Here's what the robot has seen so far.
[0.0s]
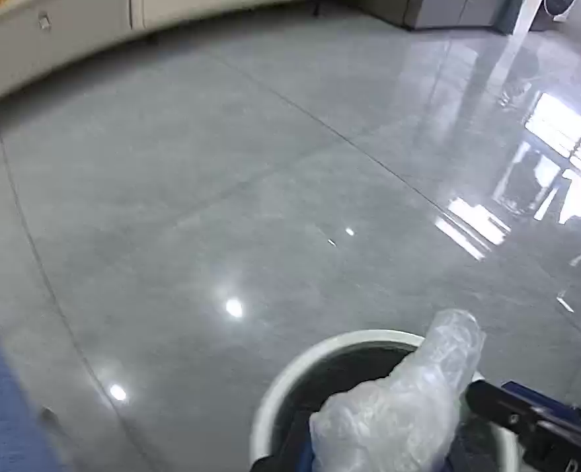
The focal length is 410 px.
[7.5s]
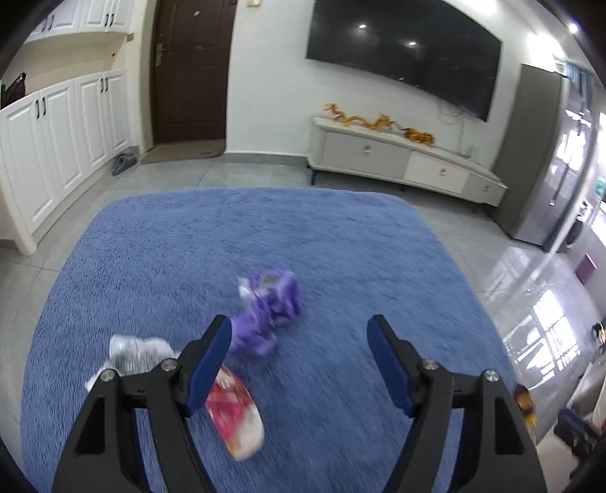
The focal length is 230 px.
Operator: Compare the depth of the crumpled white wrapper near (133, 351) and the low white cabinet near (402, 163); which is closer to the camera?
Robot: the crumpled white wrapper
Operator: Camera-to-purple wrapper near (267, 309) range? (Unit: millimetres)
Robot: about 181 mm
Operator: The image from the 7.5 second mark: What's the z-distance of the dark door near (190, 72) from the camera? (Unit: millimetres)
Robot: about 1485 mm
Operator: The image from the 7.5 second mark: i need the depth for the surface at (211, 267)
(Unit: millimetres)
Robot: about 243 mm
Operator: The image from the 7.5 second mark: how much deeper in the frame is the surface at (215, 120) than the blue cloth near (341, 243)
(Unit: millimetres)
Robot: about 1564 mm
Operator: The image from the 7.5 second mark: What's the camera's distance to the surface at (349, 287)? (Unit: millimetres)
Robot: about 246 mm
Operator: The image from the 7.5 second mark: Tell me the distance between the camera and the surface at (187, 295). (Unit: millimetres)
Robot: about 212 mm
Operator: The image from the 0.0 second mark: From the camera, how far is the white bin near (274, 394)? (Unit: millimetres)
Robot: about 338 mm
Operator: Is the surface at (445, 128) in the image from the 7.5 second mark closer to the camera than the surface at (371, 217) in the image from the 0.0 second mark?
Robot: no
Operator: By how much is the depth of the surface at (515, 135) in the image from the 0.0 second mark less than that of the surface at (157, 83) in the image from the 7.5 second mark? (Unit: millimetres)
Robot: 257 mm
